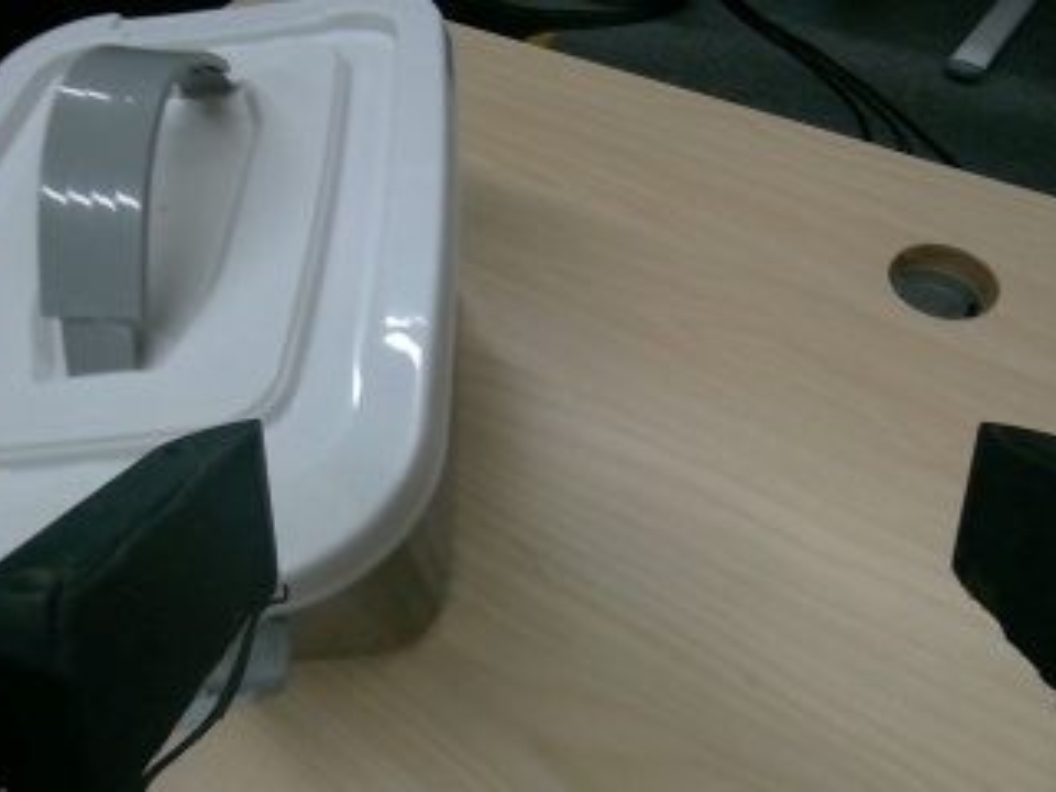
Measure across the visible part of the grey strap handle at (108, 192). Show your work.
True span ≈ 8.1 cm
Edge pixels: (63, 332), (156, 50)
Span in the image = √((156 - 63)² + (332 - 50)²) = 297 px
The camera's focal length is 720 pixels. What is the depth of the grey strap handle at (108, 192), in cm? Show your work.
Depth = focal length · true span / span in the image = 720 · 8.1 / 297 = 19.6 cm
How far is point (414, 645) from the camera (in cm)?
26.3
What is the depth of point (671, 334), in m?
0.336
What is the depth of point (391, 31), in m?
0.258
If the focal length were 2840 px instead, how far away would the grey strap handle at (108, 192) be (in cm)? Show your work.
Depth = focal length · true span / span in the image = 2840 · 8.1 / 297 = 77.5 cm
